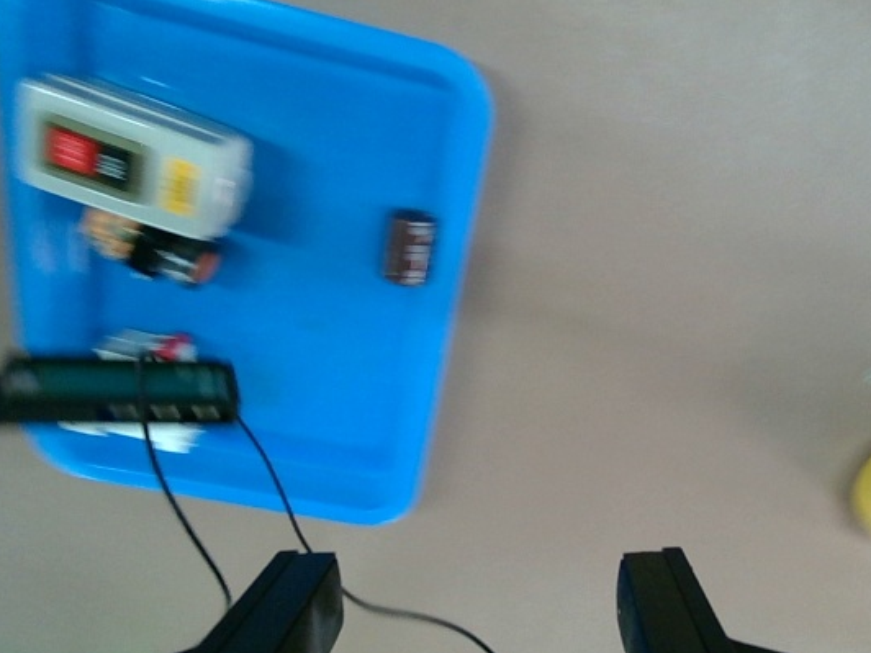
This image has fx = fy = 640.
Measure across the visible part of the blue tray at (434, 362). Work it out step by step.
Physical size: about 26.5 cm
Edge pixels: (5, 193), (458, 287)
Apparent size = sqrt((458 - 5)^2 + (287 - 193)^2) = 463 px
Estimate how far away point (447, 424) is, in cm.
47.0
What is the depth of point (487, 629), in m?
0.56
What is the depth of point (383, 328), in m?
0.43
